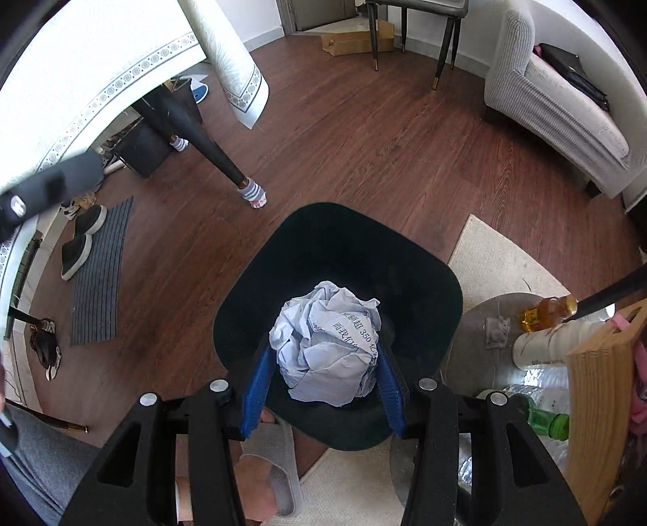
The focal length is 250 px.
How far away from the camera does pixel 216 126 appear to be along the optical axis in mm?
821

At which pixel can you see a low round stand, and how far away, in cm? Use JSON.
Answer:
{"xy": [477, 324], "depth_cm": 34.8}

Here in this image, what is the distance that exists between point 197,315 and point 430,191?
2.240ft

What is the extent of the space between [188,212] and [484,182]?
35.59 inches

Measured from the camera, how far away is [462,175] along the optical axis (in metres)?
0.608

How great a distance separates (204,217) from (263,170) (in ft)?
0.736

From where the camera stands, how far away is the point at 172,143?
0.743 m

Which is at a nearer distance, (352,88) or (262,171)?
(262,171)

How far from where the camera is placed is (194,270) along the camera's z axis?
596 mm

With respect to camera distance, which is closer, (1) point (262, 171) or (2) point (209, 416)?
(2) point (209, 416)

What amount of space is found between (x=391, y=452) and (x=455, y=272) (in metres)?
0.403

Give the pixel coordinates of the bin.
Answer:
(339, 251)

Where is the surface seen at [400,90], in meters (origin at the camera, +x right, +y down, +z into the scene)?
(0.321, -0.755, 0.788)

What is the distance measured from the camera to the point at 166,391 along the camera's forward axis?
1.623 feet

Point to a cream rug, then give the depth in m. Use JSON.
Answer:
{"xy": [501, 254], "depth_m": 0.513}

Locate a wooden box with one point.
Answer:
[598,384]

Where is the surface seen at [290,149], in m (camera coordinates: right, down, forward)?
(-0.102, -0.382, 0.702)

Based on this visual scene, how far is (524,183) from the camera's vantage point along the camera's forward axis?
580 millimetres

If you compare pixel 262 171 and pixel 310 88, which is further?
pixel 310 88

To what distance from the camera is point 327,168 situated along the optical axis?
2.160 feet

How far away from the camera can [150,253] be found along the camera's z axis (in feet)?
2.095

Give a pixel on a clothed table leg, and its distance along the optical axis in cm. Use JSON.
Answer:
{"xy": [218, 157], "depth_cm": 45.2}
